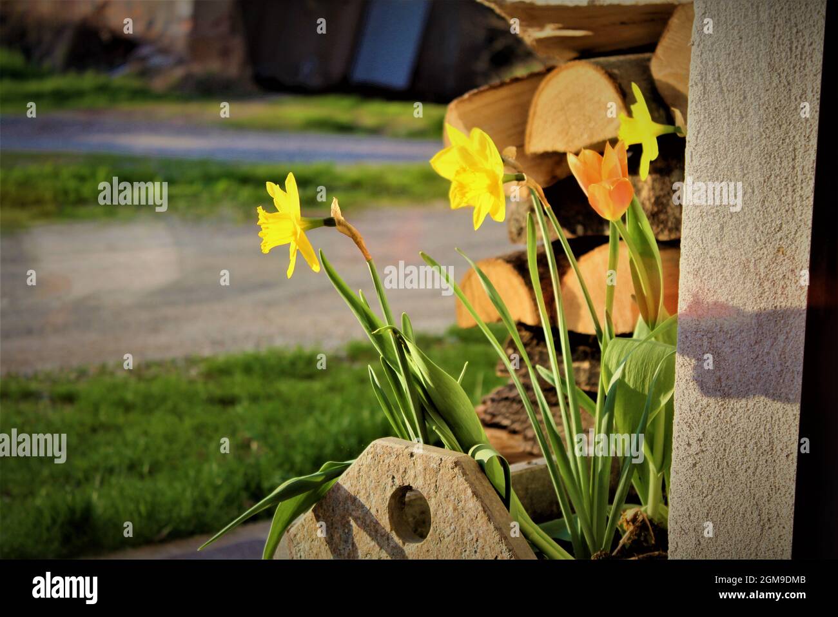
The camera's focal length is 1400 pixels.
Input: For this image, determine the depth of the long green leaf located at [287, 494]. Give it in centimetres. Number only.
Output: 112.1
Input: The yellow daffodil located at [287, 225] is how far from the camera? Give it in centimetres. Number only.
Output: 115.3
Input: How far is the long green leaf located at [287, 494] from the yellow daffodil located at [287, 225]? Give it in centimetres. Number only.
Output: 21.9
